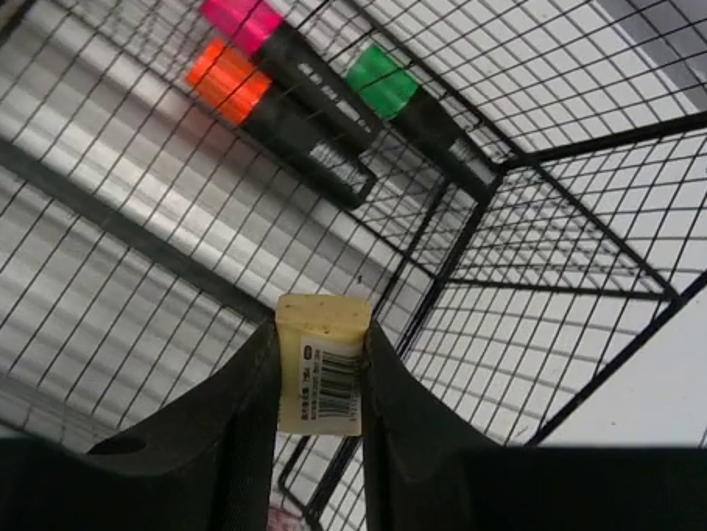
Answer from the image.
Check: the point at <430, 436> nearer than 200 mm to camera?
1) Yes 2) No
1
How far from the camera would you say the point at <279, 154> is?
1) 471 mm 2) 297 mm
2
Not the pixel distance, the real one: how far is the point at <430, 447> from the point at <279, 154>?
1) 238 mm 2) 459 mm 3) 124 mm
1
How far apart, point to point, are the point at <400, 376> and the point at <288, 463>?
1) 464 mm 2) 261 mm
2
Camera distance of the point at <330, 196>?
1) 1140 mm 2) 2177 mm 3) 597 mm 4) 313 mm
4
